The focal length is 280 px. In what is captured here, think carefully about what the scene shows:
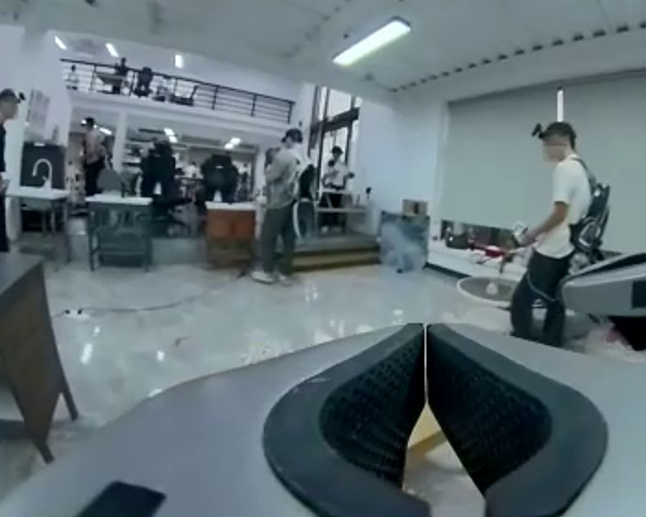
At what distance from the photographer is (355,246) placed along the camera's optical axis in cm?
430.0

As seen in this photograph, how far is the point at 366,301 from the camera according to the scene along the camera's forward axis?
2.893m

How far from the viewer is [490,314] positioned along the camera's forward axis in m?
1.993

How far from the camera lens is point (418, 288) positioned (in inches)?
126.78

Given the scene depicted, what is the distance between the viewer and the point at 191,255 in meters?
3.757

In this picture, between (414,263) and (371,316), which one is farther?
(414,263)

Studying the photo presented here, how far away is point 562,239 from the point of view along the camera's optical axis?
47.79 inches

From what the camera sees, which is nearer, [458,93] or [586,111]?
[586,111]

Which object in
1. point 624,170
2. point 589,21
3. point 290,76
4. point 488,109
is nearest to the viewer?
point 589,21

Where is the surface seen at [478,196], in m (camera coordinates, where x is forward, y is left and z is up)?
(3.237, -2.040, 0.770)

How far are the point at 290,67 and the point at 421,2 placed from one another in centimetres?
224.6

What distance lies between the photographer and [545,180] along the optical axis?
2.400 metres

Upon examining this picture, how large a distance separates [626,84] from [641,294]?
3.418 m

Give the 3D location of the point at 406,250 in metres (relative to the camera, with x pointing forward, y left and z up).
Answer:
(3.749, -1.132, 0.090)

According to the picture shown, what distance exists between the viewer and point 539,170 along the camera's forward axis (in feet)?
8.006

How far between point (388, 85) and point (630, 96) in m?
3.554

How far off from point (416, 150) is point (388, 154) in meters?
0.664

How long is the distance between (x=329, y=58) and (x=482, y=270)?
351.4cm

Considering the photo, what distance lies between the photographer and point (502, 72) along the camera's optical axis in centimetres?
236.3

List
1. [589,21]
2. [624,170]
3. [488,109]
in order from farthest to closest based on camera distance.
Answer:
[488,109]
[624,170]
[589,21]

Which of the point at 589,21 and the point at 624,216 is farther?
the point at 624,216

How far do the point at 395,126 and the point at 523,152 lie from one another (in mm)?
2330

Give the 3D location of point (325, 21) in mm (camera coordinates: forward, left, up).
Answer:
(2358, 146, 2464)
